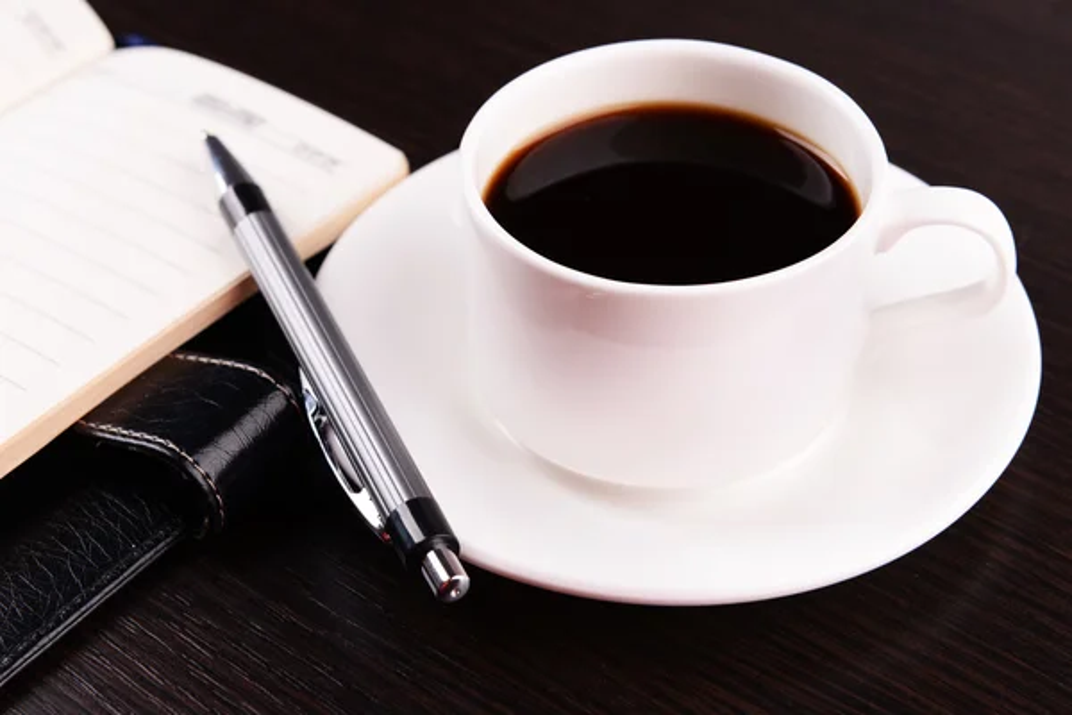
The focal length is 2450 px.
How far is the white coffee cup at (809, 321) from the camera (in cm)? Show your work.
Edge pixels: (467, 265), (1015, 265)
True size parallel to the image plane ≈ 10.9 cm
Apparent size = 1015 − 467 = 548 px
Depth = focal length × true size ÷ apparent size = 2450 × 10.9 ÷ 548 = 48.7 cm
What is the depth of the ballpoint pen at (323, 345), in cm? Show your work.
Edge pixels: (205, 145), (458, 601)
True size parallel to the image plane ≈ 10.6 cm
Apparent size = √((458 − 205)² + (601 − 145)²) = 521 px
Depth = focal length × true size ÷ apparent size = 2450 × 10.6 ÷ 521 = 49.8 cm
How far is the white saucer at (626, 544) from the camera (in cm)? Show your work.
Edge pixels: (317, 286), (1040, 390)
True size parallel to the image plane ≈ 14.8 cm
Apparent size = √((1040 − 317)² + (390 − 286)²) = 730 px
Depth = focal length × true size ÷ apparent size = 2450 × 14.8 ÷ 730 = 49.7 cm
